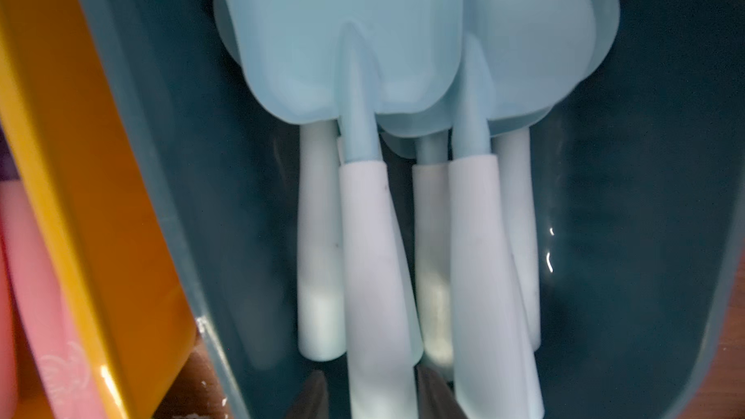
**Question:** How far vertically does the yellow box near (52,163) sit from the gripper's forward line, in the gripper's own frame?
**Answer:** Up 7.0 centimetres.

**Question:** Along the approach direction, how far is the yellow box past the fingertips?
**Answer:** 0.7 centimetres.

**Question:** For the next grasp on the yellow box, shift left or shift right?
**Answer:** Left.

